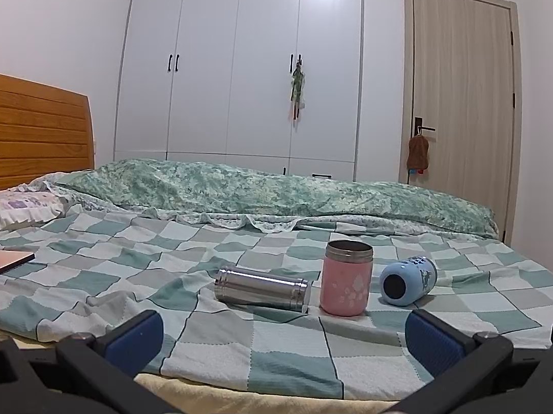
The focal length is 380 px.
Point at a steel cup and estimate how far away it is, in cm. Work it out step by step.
Location: (262, 288)
Edge pixels: (214, 282), (309, 298)
Span in pixels = sqrt((309 - 214)^2 + (298 - 282)^2) = 96 px
True span ≈ 15.4 cm
Depth = focal length * true span / span in pixels = 380 * 15.4 / 96 = 61.0 cm
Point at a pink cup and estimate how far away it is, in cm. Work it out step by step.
Location: (345, 278)
Edge pixels: (321, 275), (370, 281)
Span in pixels = sqrt((370 - 321)^2 + (281 - 275)^2) = 49 px
True span ≈ 7.7 cm
Depth = focal length * true span / span in pixels = 380 * 7.7 / 49 = 59.7 cm
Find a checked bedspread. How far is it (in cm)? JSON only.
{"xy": [287, 353], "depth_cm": 44.5}
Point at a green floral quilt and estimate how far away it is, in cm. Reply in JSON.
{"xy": [277, 190], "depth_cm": 138.9}
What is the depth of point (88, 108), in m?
2.04
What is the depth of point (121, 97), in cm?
247.0
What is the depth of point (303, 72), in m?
2.35
